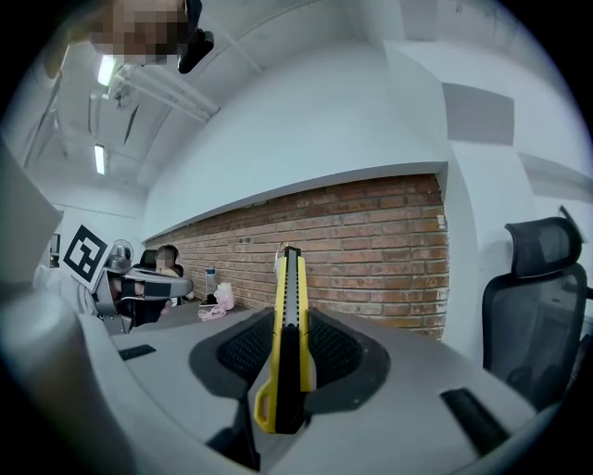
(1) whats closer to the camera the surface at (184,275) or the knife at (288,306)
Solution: the knife at (288,306)
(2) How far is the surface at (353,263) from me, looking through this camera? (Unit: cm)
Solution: Approximately 59.3 centimeters.
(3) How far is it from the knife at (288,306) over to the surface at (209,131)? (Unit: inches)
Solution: Close to 73.8 inches.
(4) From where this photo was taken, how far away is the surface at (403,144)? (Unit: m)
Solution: About 0.406 meters from the camera.
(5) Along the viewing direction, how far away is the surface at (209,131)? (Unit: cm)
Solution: 117.8 centimeters from the camera.
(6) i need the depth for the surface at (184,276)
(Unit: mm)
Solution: The depth is 1315 millimeters.
